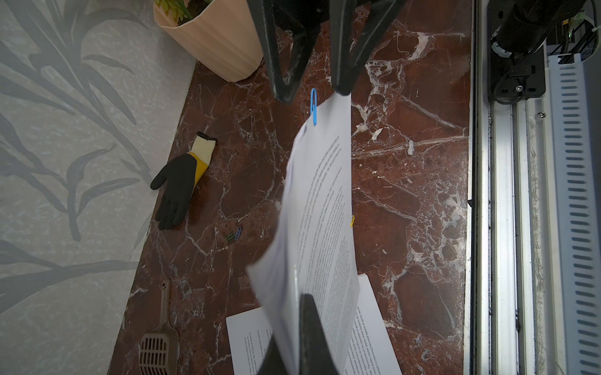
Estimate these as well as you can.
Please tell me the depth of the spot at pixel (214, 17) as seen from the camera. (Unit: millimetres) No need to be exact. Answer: 405 mm.
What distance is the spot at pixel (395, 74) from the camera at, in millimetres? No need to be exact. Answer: 432 mm.
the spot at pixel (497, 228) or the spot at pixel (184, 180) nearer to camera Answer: The spot at pixel (497, 228).
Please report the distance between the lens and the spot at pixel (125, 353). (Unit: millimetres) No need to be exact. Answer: 497 mm.
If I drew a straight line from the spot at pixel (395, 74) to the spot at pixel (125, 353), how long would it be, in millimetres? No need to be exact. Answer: 848 mm.
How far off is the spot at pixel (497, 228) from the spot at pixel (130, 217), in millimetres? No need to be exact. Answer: 775 mm.
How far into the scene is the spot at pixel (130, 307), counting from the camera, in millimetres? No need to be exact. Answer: 525 mm.
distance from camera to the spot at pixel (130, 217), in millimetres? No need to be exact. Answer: 547 mm.
